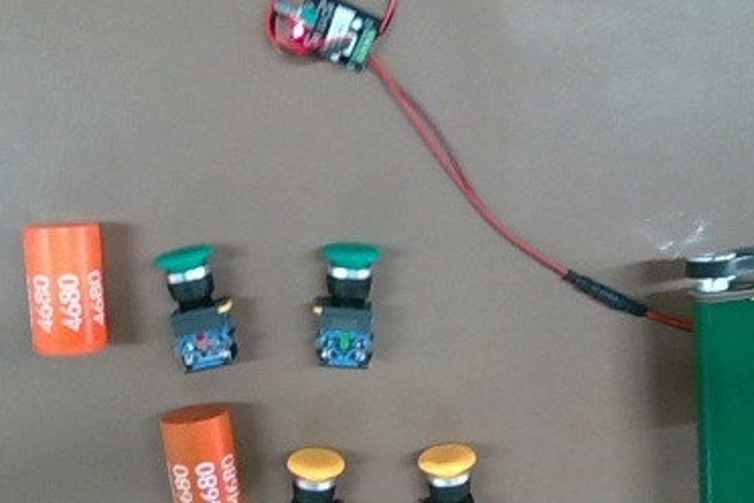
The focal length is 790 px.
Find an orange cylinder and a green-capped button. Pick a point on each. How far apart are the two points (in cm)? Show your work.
Orange cylinder: at (63, 252), depth ≈ 48.3 cm
Green-capped button: at (347, 254), depth ≈ 49.6 cm
Offset in the image plane ≈ 17.5 cm
Depth offset = 49.6 − 48.3 = 1.3 cm
Total distance = √(offset in the image plane² + depth offset²) = √(17.5² + 1.3²) = 17.5 cm
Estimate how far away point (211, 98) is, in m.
0.502
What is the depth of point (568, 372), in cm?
54.0
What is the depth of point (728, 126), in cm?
50.4
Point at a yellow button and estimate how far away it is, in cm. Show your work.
Pixel: (315, 465)
Opposite edges: (286, 465), (343, 465)
Apparent size = 343 − 286 = 57 px
Real size ≈ 3.8 cm
Depth = focal length × real size ÷ apparent size = 790 × 3.8 ÷ 57 = 52.7 cm
